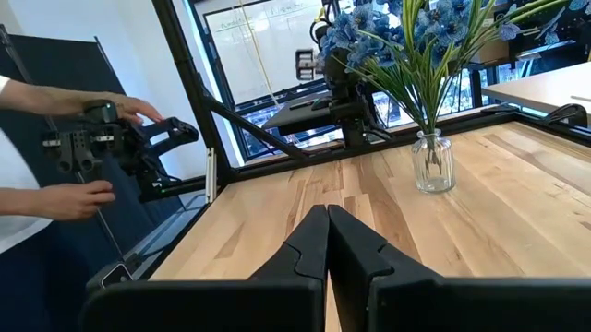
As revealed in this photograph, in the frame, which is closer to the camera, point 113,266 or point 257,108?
point 113,266

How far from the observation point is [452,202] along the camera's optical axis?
44.9 cm

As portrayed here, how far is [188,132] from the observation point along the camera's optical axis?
2.888 feet

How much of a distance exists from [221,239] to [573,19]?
8.383 feet

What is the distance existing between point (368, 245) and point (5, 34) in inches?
99.73

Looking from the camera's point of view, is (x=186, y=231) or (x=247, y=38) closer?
(x=186, y=231)

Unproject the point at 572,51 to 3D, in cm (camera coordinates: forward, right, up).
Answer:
(205.9, 187.3, 79.9)

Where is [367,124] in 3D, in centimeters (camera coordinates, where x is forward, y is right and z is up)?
(77.9, 16.9, 11.0)

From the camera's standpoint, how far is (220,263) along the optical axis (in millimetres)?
461

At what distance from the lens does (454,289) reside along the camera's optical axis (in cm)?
3.5

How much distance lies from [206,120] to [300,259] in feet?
2.50

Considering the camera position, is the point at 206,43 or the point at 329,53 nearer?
the point at 329,53

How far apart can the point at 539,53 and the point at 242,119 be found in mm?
2311

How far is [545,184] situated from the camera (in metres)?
0.42

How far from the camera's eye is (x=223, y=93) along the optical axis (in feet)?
10.61

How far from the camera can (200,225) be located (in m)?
0.61

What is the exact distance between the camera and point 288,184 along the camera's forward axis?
2.290ft
